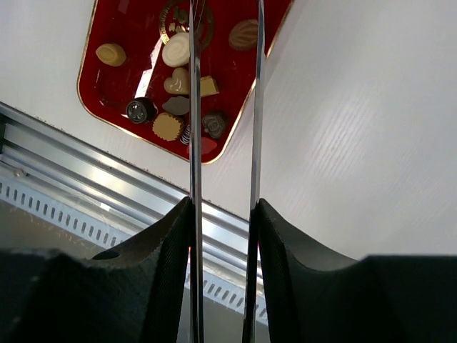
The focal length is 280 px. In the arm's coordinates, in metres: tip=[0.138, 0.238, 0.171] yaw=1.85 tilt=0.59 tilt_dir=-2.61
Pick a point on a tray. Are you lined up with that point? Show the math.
Tray: at (138, 25)
Where the gripper would land: (251, 145)
Error right in the picture ≈ -0.114 m
Error up in the picture ≈ 0.117 m
Picture right, in the arm's axes = (cos(yaw), sin(yaw)) = (cos(1.85), sin(1.85)) = (-0.276, 0.961)
Picture up, in the arm's axes = (-sin(yaw), cos(yaw)) = (-0.961, -0.276)
Move = error right · picture right + error up · picture up = -0.114 · (-0.276, 0.961) + 0.117 · (-0.961, -0.276) = (-0.081, -0.142) m
Goal = tip + move = (0.138, 0.238) + (-0.081, -0.142) = (0.057, 0.096) m
Length of the move = √((-0.081)² + (-0.142)²) = 0.163 m
Lined up (within 0.02 m)? 0.163 ≥ 0.02, so no
